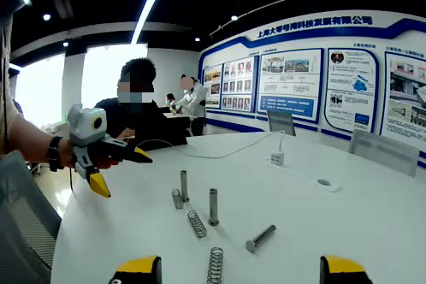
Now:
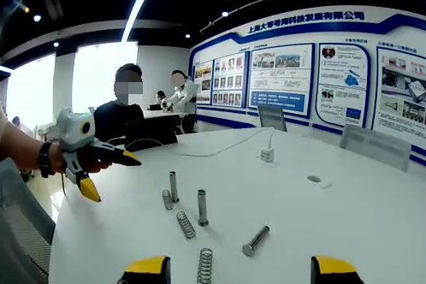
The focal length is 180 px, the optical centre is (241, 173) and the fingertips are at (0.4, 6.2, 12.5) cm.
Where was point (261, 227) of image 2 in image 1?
[267, 226]
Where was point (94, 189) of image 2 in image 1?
[104, 184]
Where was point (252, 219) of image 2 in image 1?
[260, 218]
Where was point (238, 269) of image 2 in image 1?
[245, 268]
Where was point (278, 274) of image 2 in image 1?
[285, 272]
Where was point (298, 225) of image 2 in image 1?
[305, 225]
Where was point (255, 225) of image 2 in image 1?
[262, 225]
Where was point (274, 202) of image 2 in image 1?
[282, 203]
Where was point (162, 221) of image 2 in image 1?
[172, 220]
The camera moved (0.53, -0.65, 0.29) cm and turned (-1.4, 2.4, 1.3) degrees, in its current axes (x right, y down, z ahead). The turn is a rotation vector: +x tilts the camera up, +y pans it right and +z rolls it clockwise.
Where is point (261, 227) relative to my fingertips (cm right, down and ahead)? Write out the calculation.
Match in image 1: (267, 226)
Lens distortion: small
With the camera's turn undone = (267, 226) rotated by (1.4, -2.4, -1.3) degrees = (260, 220)
Parallax in y = 220 - 227 = -7 px, too small to triangulate
Estimated depth ≈ 27.2 cm
Right of the camera ≈ 3.1 cm
Down from the camera ≈ 8.4 cm
Offset = (right, down, depth) - fingertips = (3.1, 8.4, 27.2) - (0.4, 6.2, 12.5) = (2.7, 2.2, 14.7) cm
Between the fingers? no
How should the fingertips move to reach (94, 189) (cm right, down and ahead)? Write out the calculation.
Match in image 1: (104, 184)
Lens distortion: too large to triangulate
Estimated depth ≈ 20.8 cm
Right of the camera ≈ -22.5 cm
Down from the camera ≈ 2.4 cm
Offset = (right, down, depth) - fingertips = (-22.5, 2.4, 20.8) - (0.4, 6.2, 12.5) = (-22.9, -3.8, 8.3) cm
Between the fingers? no
